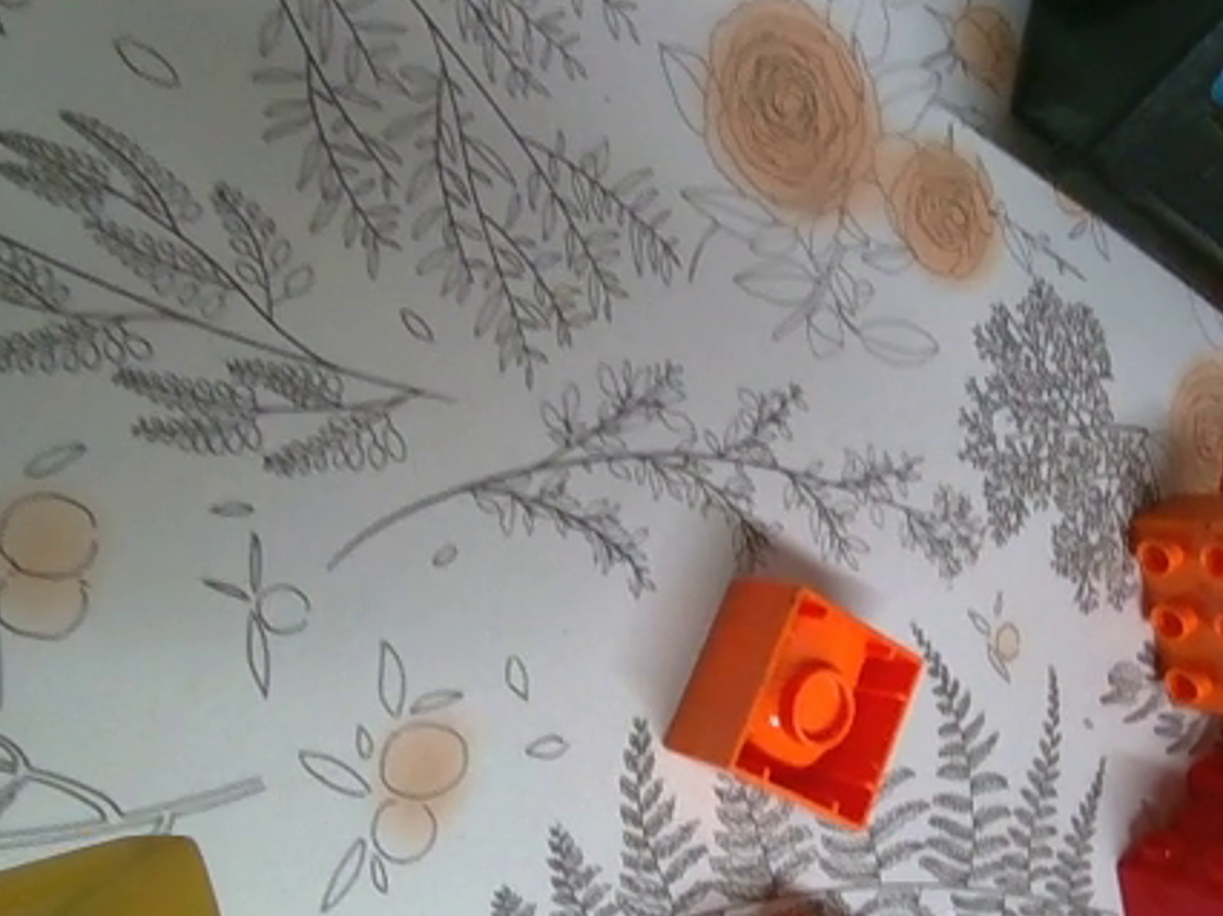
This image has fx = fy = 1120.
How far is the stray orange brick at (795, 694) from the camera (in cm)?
19.2
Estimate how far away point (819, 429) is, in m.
0.207
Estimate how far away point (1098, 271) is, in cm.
25.7
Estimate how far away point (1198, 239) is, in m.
0.225
